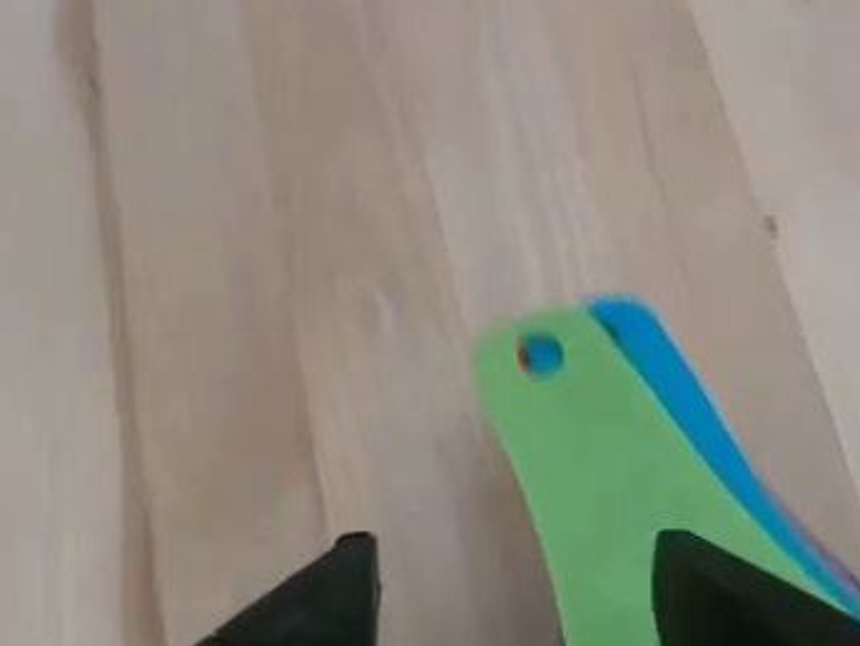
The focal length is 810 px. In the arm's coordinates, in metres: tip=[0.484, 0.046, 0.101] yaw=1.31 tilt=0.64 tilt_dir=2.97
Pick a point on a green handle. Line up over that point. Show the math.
Green handle: at (594, 512)
Spot straight below the gripper: (503, 609)
Offset right in the image ≈ 0.017 m
Offset up in the image ≈ 0.014 m
Image right, in the arm's axes = (cos(yaw), sin(yaw)) = (cos(1.31), sin(1.31)) = (0.258, 0.966)
Image up, in the arm's axes = (-sin(yaw), cos(yaw)) = (-0.966, 0.258)
Move = offset right × image right + offset up × image up = 0.017 × (0.258, 0.966) + 0.014 × (-0.966, 0.258) = (-0.009, 0.020) m
New position = tip + move = (0.484, 0.046) + (-0.009, 0.020) = (0.475, 0.066) m
Distance to move = √((-0.009)² + 0.020²) = 0.022 m
Lined up before the move (within 0.02 m)? 0.022 ≥ 0.02, so no
